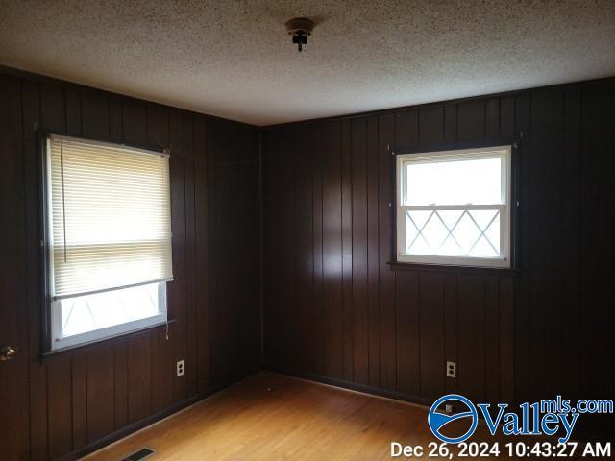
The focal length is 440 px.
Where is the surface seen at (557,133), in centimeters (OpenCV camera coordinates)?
(171, -66, 299)

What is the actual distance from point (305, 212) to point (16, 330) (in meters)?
2.42

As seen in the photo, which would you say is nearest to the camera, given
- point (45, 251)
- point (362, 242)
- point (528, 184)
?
point (45, 251)

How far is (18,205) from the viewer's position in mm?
2527

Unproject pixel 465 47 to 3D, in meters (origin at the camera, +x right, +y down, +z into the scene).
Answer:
(0.82, -0.95, 2.26)

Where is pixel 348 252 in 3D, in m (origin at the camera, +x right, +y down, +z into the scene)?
(0.36, 0.19, 3.87)

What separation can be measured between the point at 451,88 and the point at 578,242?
1349 mm

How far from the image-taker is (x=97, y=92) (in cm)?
290

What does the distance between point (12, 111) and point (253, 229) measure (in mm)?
2259

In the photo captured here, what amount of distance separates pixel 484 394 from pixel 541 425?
0.40 m

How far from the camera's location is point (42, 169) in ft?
8.56

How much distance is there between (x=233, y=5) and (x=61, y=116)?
1.56 m

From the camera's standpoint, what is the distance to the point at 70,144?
2.74 meters

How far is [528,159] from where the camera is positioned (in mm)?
3086

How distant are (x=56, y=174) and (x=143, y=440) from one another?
1.89 meters

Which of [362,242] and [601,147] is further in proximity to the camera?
[362,242]

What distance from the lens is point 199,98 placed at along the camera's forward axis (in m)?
3.21

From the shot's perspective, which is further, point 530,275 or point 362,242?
point 362,242

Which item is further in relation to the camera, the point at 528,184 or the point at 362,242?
the point at 362,242

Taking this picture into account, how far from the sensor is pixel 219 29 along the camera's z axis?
201 cm

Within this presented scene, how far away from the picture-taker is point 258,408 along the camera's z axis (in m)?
3.59

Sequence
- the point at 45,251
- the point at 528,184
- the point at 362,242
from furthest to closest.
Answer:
1. the point at 362,242
2. the point at 528,184
3. the point at 45,251

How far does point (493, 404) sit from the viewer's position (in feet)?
10.7
